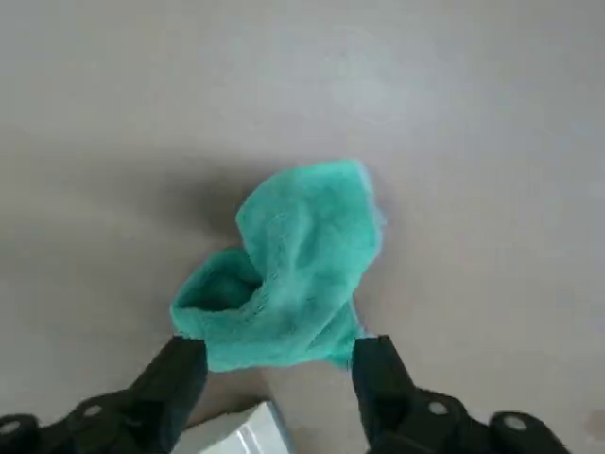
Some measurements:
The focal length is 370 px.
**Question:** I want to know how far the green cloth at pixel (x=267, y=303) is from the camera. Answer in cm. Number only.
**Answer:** 18.7

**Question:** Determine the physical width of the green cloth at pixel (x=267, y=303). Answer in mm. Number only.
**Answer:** 100

